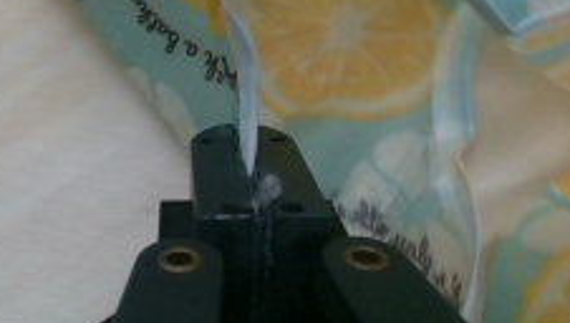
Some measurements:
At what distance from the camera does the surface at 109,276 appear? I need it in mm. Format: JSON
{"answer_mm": 112}

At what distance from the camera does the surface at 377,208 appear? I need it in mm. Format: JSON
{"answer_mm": 115}

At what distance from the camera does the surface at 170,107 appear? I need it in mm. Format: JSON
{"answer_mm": 107}

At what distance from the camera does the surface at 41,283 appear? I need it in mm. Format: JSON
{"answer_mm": 109}

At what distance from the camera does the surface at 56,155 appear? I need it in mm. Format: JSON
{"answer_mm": 117}

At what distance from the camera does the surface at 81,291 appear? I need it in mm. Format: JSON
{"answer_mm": 110}

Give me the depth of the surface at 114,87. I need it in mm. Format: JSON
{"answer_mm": 108}

